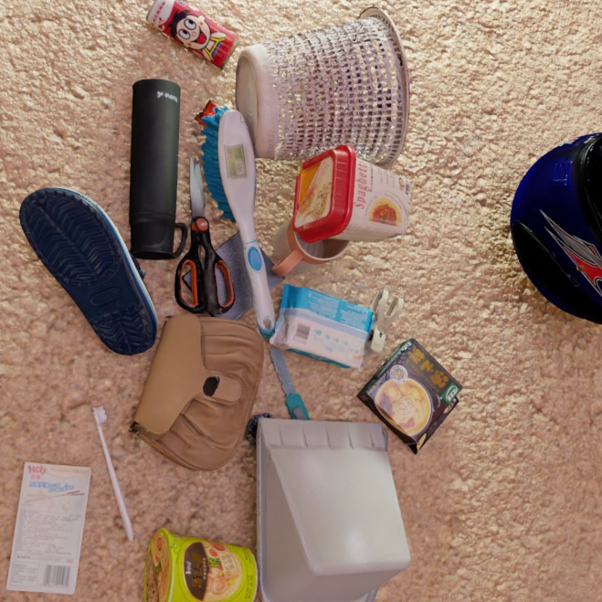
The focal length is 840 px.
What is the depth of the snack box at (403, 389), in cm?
120.8
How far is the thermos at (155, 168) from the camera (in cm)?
116.5
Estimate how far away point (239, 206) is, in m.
1.11
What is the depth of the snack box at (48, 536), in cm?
106.0
